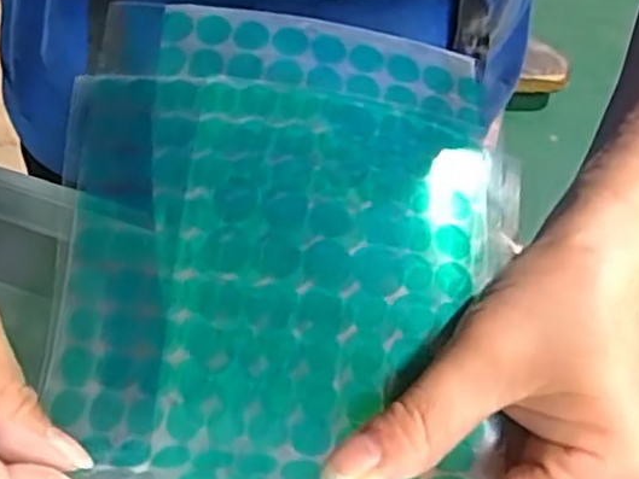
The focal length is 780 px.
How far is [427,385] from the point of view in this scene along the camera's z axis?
0.209 metres

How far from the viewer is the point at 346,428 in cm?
22.5

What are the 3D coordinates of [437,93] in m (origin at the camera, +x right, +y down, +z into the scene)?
(0.039, -0.049, 0.266)

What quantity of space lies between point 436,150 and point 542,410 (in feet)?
0.299

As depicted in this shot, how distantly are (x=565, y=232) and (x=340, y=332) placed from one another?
68 millimetres

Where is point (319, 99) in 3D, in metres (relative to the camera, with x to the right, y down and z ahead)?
(0.000, -0.045, 0.252)

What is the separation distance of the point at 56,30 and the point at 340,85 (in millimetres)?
228

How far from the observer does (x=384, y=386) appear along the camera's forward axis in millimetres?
224

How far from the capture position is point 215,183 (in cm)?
24.3

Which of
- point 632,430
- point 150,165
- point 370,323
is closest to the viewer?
point 632,430

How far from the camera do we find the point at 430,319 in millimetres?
228

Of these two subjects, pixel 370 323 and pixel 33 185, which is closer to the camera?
pixel 370 323

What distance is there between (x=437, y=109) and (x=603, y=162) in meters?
0.054

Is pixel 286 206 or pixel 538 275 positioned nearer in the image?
pixel 538 275

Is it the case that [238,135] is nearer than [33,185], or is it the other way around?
[238,135]

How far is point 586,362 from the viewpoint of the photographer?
200mm

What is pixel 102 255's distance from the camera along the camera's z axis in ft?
0.804

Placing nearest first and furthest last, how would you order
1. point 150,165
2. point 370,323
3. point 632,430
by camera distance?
point 632,430 → point 370,323 → point 150,165

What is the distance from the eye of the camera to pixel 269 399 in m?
0.231

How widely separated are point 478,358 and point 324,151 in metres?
0.080

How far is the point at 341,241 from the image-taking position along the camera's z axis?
0.769 ft

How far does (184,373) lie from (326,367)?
4.5 cm

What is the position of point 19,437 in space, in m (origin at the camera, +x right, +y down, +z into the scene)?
(-0.083, 0.055, 0.208)
